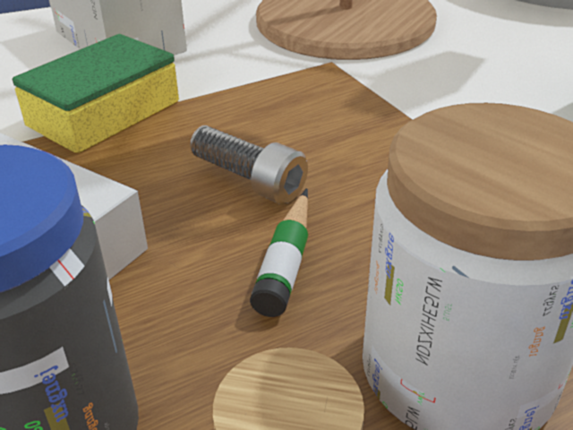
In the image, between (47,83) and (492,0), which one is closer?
(47,83)

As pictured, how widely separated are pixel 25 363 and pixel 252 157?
0.674 feet

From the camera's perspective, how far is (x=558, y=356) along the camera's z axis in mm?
228

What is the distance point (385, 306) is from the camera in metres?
0.239

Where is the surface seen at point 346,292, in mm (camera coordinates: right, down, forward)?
(29, 37, 324)

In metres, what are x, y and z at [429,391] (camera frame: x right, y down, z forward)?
(0.050, 0.062, 0.241)

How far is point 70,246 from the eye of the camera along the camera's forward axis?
7.64 inches

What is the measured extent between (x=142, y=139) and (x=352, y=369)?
0.223 meters

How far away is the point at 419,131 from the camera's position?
23.2 cm

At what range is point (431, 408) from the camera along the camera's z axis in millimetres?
245

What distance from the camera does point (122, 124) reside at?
0.441 meters

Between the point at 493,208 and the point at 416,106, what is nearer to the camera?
the point at 493,208

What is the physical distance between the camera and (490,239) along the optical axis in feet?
0.645

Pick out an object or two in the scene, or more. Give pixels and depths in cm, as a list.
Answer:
- marker (281, 262): 31.6 cm
- bolt (254, 163): 37.5 cm

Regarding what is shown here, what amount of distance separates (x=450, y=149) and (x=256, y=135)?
22.9 cm

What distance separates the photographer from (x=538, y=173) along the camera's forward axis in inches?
8.32

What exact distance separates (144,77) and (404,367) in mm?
279

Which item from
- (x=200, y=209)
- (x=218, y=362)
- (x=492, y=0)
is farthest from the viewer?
(x=492, y=0)
